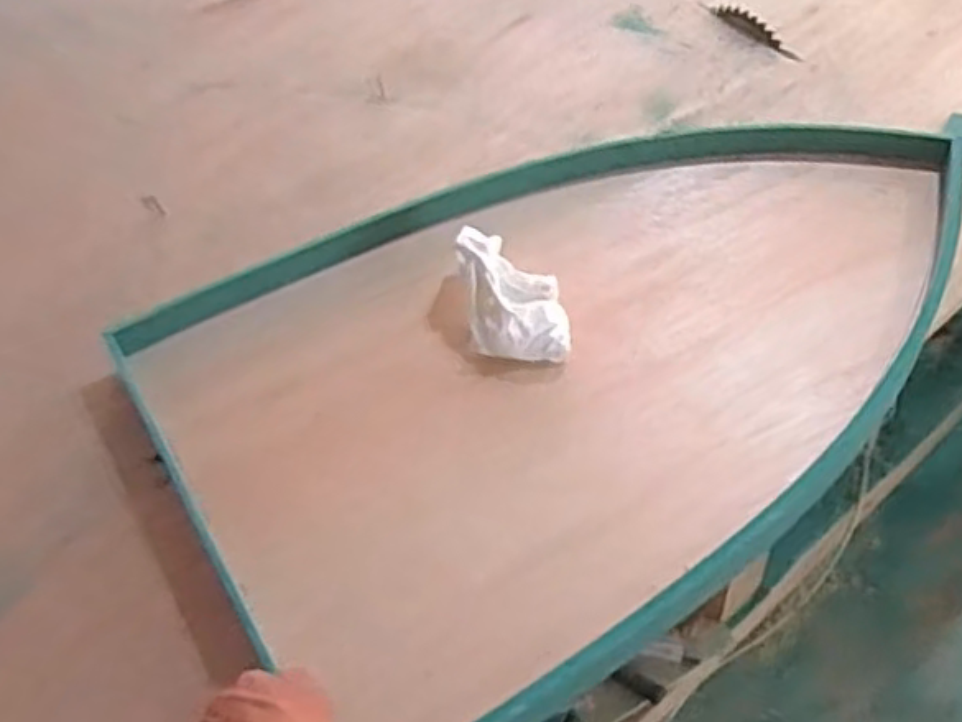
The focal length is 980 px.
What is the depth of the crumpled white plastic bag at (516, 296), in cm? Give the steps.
Opposite edges: (500, 238), (500, 362)
Physical size ≈ 11.2 cm
Size in pixels = 362 − 238 = 124 px
Depth = focal length × physical size ÷ size in pixels = 980 × 11.2 ÷ 124 = 88.5 cm
